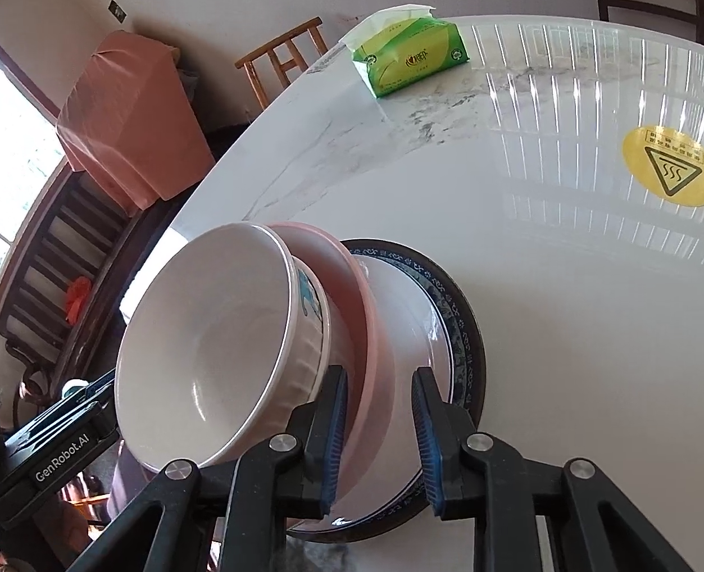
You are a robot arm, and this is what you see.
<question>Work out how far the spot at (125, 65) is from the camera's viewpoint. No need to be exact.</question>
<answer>1430 mm.</answer>
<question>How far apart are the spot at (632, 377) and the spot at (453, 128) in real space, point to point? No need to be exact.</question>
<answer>269 mm.</answer>
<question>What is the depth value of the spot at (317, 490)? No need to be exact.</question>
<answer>67 mm.</answer>
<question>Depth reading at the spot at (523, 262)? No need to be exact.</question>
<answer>208 mm.</answer>
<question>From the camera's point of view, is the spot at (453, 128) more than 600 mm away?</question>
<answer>No.</answer>
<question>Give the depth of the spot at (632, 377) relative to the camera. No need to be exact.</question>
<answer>141 mm.</answer>
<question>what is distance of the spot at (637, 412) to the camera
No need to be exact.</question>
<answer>131 mm.</answer>
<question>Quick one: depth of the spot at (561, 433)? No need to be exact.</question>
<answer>149 mm.</answer>
